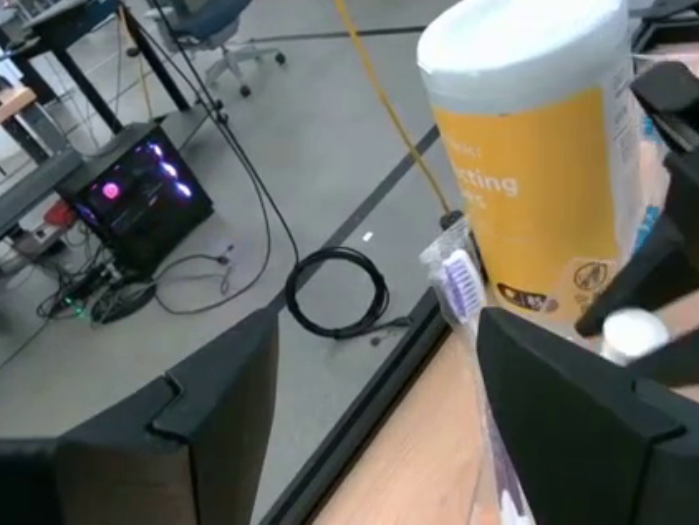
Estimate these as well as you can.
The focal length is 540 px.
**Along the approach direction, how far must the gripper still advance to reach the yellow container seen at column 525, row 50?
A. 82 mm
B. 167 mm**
B

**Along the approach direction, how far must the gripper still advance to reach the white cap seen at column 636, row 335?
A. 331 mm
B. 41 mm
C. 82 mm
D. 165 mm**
C

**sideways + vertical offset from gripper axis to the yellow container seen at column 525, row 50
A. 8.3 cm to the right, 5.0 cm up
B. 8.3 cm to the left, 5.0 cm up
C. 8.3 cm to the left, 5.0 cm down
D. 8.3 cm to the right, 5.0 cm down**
A

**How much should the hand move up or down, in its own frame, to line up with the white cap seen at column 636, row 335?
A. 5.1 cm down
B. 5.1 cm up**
A

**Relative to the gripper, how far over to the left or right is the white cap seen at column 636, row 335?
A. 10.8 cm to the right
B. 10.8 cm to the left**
A

